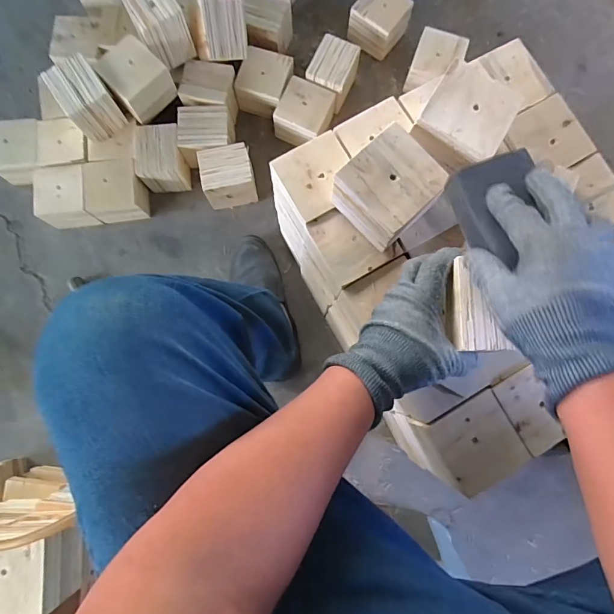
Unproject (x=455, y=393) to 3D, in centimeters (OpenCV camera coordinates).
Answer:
(16.8, 9.7, 46.8)

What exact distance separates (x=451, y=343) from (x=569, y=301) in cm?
12.1

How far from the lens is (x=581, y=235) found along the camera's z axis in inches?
12.56

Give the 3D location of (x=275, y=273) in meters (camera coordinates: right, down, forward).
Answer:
(-0.058, -0.061, 0.760)

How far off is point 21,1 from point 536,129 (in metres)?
1.144

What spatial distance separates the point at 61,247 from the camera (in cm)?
84.5

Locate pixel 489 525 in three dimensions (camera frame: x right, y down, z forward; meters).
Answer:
(0.336, 0.402, 0.763)

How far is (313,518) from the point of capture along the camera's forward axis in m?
0.302

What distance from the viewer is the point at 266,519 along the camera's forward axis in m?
0.264

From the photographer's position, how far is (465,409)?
48.2cm

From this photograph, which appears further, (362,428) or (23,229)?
(23,229)

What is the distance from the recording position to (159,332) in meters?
0.302

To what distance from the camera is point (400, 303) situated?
0.401 metres

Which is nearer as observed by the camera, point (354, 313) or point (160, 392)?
point (160, 392)

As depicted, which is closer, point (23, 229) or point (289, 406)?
point (289, 406)

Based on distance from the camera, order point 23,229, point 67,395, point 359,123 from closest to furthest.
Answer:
point 67,395, point 359,123, point 23,229

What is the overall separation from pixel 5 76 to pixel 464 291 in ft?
3.545

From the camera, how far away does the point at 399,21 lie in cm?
83.4

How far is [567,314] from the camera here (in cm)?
29.5

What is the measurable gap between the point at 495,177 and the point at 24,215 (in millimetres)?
898

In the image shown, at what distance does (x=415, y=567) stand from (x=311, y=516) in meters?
0.121

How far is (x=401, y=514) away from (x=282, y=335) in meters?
0.404

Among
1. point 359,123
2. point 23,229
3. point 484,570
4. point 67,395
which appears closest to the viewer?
point 67,395
